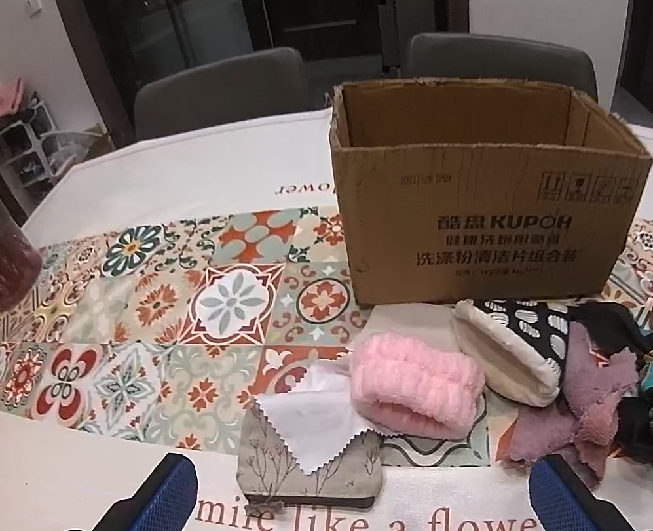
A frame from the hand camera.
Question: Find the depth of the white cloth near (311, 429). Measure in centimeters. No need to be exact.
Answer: 26 cm from the camera.

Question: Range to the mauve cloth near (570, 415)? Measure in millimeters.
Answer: Approximately 225 mm.

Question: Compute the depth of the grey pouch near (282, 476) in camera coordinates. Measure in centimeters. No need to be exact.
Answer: Estimated at 25 cm.

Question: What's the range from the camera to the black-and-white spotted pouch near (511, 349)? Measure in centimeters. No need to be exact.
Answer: Approximately 23 cm.

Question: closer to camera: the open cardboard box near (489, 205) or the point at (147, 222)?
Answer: The open cardboard box near (489, 205) sits closer.

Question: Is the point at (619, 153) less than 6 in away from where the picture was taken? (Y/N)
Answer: N

